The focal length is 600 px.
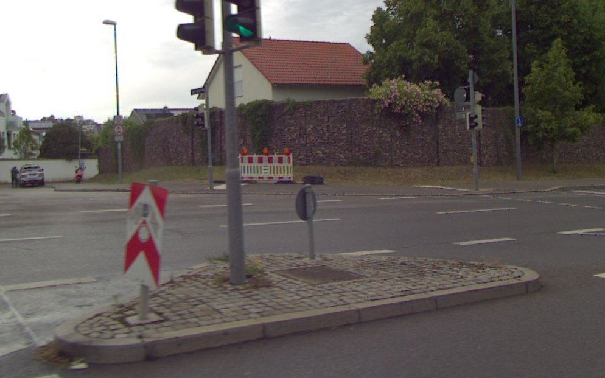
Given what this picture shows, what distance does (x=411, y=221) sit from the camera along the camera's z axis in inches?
502

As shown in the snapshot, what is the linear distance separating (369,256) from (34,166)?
42.1 meters

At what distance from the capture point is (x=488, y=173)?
2867 cm

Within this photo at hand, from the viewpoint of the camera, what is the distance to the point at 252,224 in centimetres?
1145

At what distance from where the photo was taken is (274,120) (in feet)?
87.6

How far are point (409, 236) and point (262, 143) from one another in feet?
55.9

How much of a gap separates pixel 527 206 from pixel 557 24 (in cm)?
2556

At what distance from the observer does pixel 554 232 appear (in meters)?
11.7

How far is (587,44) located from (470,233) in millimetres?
31160

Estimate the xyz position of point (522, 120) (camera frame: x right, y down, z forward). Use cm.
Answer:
(1131, -347, 3240)

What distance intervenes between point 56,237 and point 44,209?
4161mm

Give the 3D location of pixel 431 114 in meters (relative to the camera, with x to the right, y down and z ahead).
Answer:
(5.95, -3.39, 28.77)

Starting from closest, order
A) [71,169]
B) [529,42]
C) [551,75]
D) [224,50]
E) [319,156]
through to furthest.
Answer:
1. [224,50]
2. [319,156]
3. [551,75]
4. [529,42]
5. [71,169]

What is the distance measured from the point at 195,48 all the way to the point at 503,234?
7.65m

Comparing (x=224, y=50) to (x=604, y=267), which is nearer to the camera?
(x=224, y=50)

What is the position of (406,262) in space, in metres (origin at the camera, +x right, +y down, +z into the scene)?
(1.21, 0.83, 7.38)

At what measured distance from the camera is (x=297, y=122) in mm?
26366

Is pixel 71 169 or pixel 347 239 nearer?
pixel 347 239

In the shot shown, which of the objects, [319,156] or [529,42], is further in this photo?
[529,42]

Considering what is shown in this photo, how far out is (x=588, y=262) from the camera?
337 inches

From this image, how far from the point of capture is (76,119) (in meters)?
47.5

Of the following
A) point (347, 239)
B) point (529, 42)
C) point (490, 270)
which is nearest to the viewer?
point (490, 270)

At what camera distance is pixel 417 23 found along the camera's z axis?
34352 millimetres
